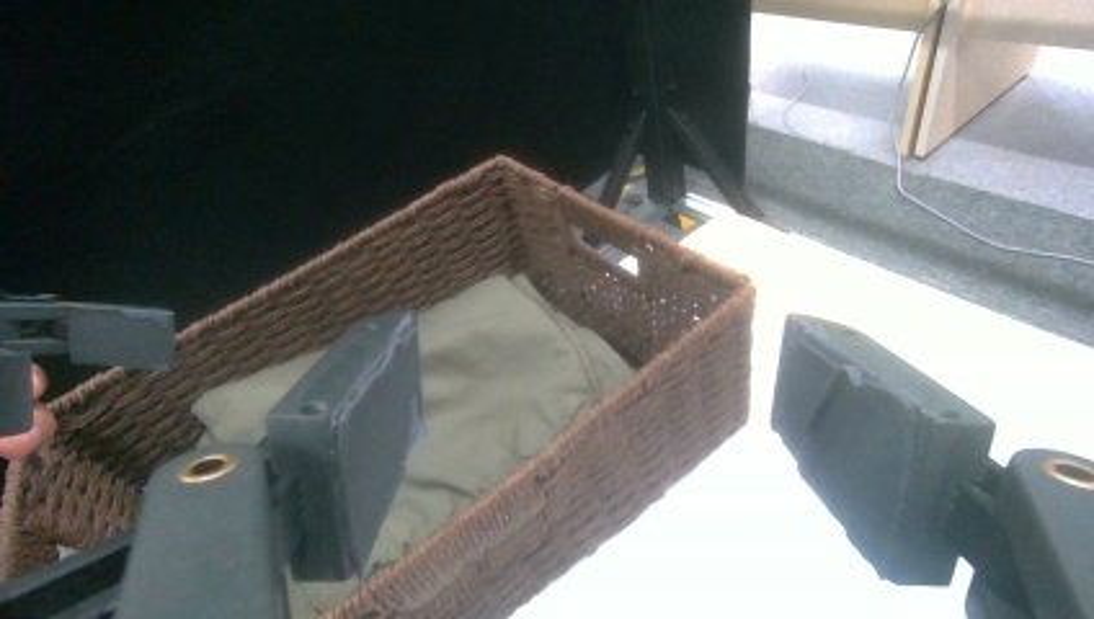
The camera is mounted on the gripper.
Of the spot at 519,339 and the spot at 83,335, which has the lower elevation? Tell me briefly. Of the spot at 519,339 and the spot at 83,335, the spot at 519,339 is lower.
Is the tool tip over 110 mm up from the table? Yes
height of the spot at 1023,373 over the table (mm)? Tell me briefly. Measured up from the table, the spot at 1023,373 is at 0 mm.
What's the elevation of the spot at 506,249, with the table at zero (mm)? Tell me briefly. Relative to the table, the height of the spot at 506,249 is 48 mm.
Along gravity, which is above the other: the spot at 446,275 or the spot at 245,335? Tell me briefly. The one that's higher is the spot at 245,335.
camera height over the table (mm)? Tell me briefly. The camera is 323 mm above the table.
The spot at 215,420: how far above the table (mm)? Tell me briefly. Measured up from the table, the spot at 215,420 is at 54 mm.
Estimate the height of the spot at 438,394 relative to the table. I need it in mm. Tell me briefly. Measured up from the table, the spot at 438,394 is at 21 mm.
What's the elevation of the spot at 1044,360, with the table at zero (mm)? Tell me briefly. Relative to the table, the height of the spot at 1044,360 is 0 mm.
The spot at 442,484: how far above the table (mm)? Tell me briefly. Measured up from the table, the spot at 442,484 is at 26 mm.
